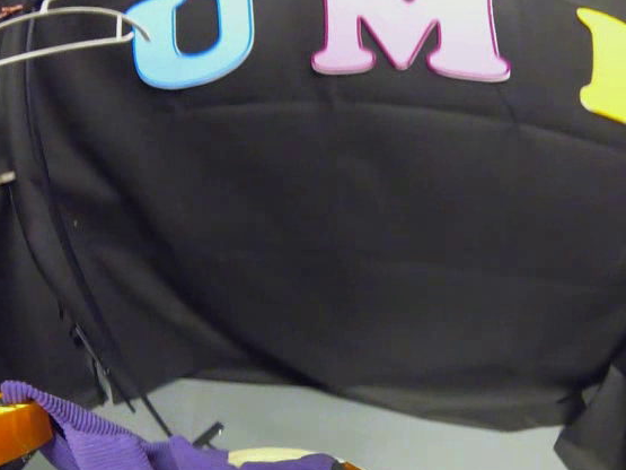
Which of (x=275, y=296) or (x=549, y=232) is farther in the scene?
(x=275, y=296)

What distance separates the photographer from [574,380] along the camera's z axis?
80.0cm

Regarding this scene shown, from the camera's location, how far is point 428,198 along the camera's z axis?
0.65 metres

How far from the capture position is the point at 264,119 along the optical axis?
2.115ft

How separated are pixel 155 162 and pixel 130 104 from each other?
0.538ft

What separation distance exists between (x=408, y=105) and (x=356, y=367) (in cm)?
74.1

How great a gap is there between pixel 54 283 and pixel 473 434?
1.33 metres

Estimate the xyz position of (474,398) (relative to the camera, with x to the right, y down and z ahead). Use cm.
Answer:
(48.0, 52.2, 87.8)

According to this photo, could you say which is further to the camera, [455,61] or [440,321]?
[440,321]

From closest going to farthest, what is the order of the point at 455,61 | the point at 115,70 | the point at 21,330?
the point at 455,61 → the point at 115,70 → the point at 21,330

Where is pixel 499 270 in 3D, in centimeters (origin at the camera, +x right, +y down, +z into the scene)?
(39.4, 7.0, 69.0)

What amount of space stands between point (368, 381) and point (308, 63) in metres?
0.90

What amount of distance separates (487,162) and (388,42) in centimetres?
29.4

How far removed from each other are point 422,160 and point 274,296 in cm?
48.4

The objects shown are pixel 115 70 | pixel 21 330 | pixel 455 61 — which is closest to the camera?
pixel 455 61

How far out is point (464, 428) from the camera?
843 mm

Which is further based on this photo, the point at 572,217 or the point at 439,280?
the point at 439,280

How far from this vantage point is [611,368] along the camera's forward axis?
71.1 centimetres

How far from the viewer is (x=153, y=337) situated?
3.179 feet

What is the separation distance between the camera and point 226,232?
77.8cm

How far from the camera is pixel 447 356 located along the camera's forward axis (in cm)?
82.6

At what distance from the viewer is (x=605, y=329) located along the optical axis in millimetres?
691

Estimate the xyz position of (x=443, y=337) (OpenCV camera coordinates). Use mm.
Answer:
(320, 271, 800)
